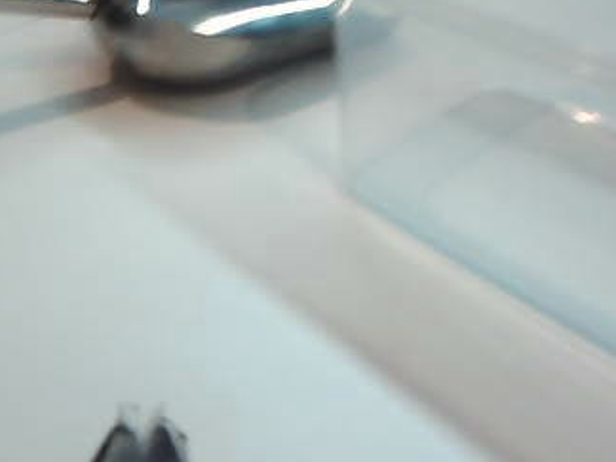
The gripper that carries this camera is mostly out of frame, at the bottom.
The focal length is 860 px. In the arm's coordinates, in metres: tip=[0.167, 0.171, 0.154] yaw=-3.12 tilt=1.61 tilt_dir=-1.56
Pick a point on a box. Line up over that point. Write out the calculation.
Box: at (586, 151)
Spot straight below the gripper: below the image
Error right in the image ≈ 0.150 m
Error up in the image ≈ 0.249 m
Image right, in the arm's axes = (cos(yaw), sin(yaw)) = (cos(-3.12), sin(-3.12)) = (-1.000, -0.022)
Image up, in the arm's axes = (-sin(yaw), cos(yaw)) = (0.022, -1.000)
Move = error right * image right + error up * image up = 0.150 * (-1.000, -0.022) + 0.249 * (0.022, -1.000) = (-0.145, -0.252) m
Goal = tip + move = (0.167, 0.171) + (-0.145, -0.252) = (0.022, -0.081) m
Distance to move = sqrt((-0.145)^2 + (-0.252)^2) = 0.291 m
Already lined up (within 0.02 m)? 0.291 >= 0.02, so no
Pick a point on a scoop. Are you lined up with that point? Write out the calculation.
Scoop: at (206, 8)
Spot straight below the gripper: below the image
Error right in the image ≈ -0.009 m
Error up in the image ≈ 0.320 m
Image right, in the arm's axes = (cos(yaw), sin(yaw)) = (cos(-3.12), sin(-3.12)) = (-1.000, -0.022)
Image up, in the arm's axes = (-sin(yaw), cos(yaw)) = (0.022, -1.000)
Move = error right * image right + error up * image up = -0.009 * (-1.000, -0.022) + 0.320 * (0.022, -1.000) = (0.016, -0.320) m
Goal = tip + move = (0.167, 0.171) + (0.016, -0.320) = (0.183, -0.149) m
Distance to move = sqrt(0.016^2 + (-0.320)^2) = 0.320 m
Lined up (within 0.02 m)? 0.320 >= 0.02, so no
